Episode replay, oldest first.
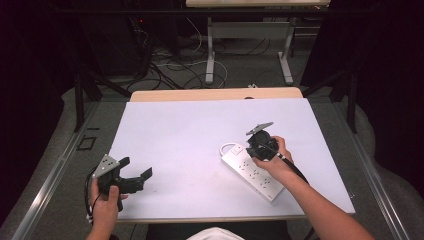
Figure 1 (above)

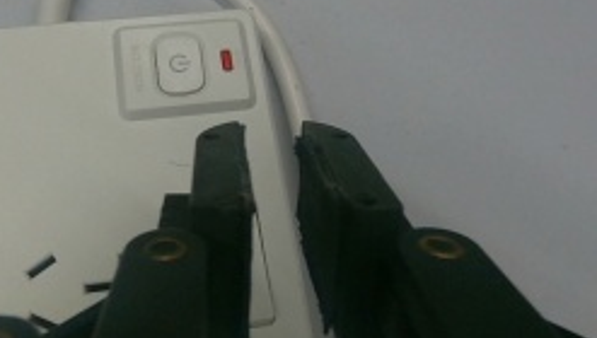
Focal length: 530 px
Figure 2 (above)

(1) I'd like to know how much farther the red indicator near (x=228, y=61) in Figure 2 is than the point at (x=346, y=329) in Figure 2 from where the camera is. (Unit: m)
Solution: 0.064 meters
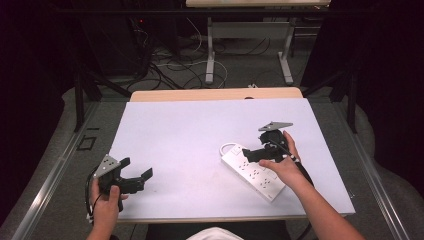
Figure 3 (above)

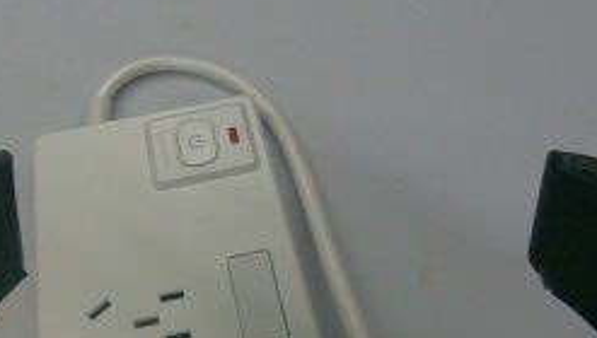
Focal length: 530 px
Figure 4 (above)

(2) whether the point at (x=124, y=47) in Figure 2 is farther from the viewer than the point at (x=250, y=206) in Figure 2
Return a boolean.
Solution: true
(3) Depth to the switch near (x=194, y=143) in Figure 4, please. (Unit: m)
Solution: 0.187 meters
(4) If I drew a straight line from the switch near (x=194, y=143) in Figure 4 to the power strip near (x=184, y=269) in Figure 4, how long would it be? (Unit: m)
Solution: 0.046 meters
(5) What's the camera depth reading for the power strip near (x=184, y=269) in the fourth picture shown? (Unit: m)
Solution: 0.168 meters
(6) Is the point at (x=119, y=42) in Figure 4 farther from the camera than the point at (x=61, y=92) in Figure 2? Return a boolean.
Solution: true
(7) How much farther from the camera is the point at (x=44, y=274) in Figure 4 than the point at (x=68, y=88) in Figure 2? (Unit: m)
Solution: 0.026 meters
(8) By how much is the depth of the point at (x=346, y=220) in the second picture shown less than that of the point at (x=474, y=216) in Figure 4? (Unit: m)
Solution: 0.132 meters
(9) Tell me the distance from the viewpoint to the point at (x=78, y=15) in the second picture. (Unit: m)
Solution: 0.169 meters
